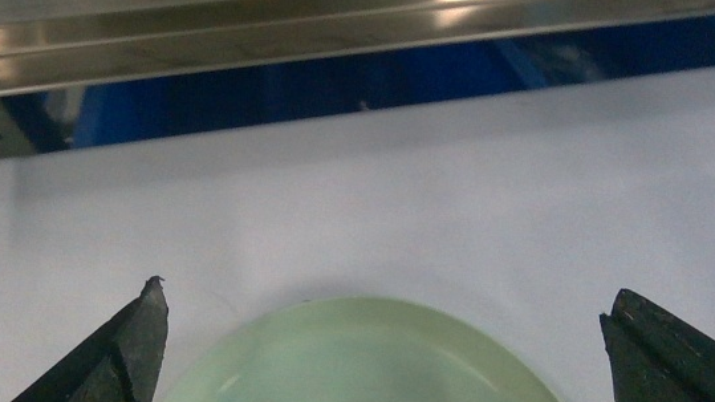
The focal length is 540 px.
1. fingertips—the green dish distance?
13.2 centimetres
